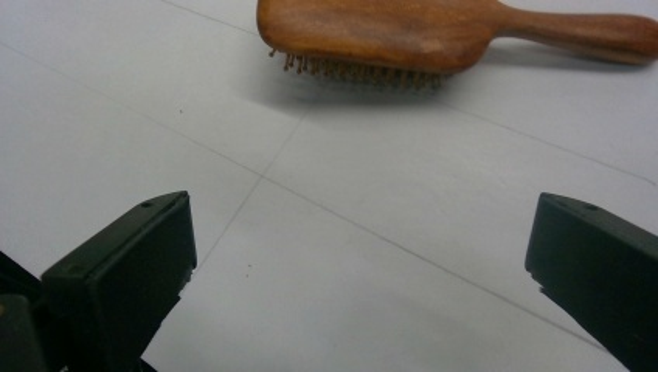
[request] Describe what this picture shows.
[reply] A wooden hairbrush lies bristles down on a pale surface marked with thin lines, with two dark gripper fingers in the foreground.
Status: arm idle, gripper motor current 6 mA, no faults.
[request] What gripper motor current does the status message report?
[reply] The reported gripper motor current is 6 mA.
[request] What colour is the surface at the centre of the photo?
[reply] Pale grey or white
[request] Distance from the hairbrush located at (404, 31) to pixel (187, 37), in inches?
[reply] Measured in 3D, the distance from pixel (187, 37) to the hairbrush located at (404, 31) is 6.5 in.
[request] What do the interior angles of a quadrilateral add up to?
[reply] The interior angles of a quadrilateral add up to 360 degrees.
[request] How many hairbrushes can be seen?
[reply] Just one
